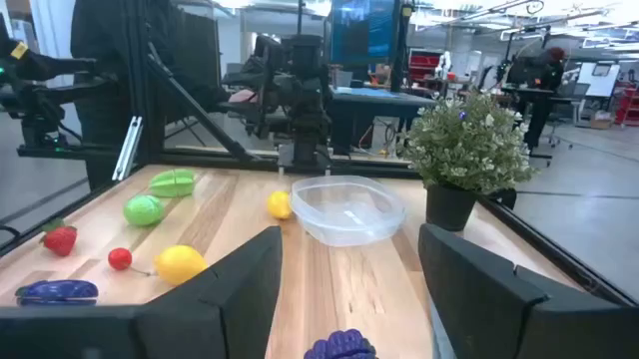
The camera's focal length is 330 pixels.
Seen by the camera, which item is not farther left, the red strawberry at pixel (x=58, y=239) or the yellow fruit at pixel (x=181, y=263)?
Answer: the yellow fruit
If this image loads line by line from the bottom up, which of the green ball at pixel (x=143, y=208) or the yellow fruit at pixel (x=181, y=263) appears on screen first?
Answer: the yellow fruit
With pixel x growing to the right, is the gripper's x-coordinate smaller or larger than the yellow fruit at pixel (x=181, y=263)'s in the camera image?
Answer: larger
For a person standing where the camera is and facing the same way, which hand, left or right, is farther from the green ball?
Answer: right
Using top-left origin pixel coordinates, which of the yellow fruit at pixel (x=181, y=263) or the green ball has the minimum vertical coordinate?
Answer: the green ball
